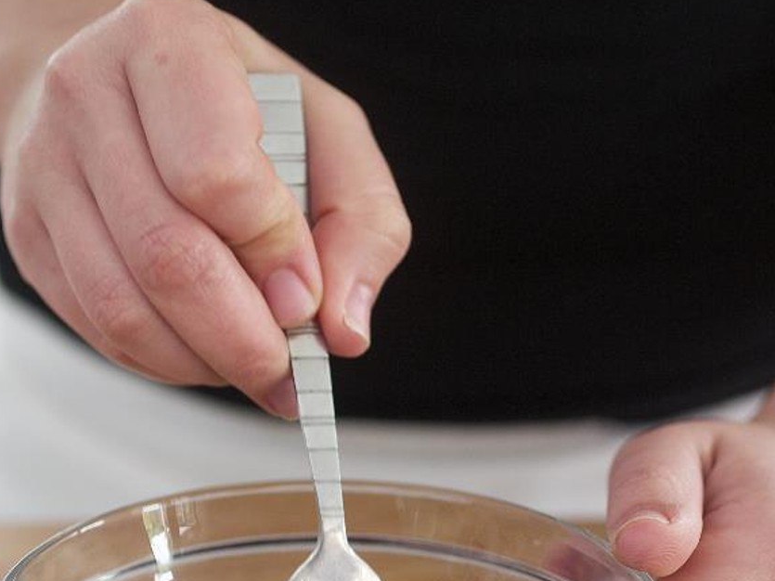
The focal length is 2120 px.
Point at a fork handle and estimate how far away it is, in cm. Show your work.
Location: (308, 335)
Opposite edges: (277, 71), (331, 535)
Size in the image = √((331 - 277)² + (535 - 71)²) = 467 px
Physical size ≈ 11.5 cm
Depth = focal length × physical size / size in the image = 2120 × 11.5 / 467 = 52.2 cm
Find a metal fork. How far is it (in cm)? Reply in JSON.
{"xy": [333, 570], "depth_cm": 52.4}
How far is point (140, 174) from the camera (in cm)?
50.8
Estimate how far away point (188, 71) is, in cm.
50.2
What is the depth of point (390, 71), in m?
0.685
